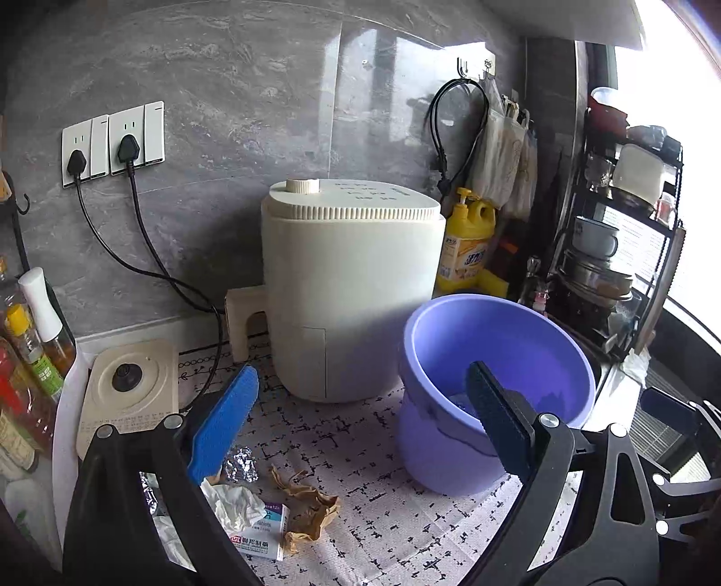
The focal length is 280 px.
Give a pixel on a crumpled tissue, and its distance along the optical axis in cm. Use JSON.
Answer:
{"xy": [235, 503], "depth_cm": 18.4}

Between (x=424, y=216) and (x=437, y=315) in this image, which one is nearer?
(x=424, y=216)

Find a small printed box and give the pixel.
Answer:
(264, 532)

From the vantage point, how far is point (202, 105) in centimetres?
27.4

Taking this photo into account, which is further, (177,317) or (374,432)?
(177,317)

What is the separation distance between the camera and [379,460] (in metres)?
0.28

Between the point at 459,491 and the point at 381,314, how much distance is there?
0.21 m

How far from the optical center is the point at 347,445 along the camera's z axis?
296mm

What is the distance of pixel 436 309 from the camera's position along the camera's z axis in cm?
27.9

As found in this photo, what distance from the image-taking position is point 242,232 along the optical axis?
400 millimetres

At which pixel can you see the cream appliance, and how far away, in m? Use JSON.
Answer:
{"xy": [352, 289], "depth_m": 0.260}

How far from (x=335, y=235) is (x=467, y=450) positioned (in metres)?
0.20

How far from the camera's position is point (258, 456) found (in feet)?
0.87

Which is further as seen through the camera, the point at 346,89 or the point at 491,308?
the point at 346,89

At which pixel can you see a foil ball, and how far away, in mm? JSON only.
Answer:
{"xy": [241, 464], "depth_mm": 220}

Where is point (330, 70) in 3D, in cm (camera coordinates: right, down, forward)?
(-4.7, -34.7, 33.7)

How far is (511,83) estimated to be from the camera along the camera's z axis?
20.35 inches

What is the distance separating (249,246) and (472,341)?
1.168ft

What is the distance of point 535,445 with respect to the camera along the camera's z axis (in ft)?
0.20

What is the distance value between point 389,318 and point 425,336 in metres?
0.04

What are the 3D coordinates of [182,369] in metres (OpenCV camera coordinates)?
(-0.281, 0.128, 0.362)
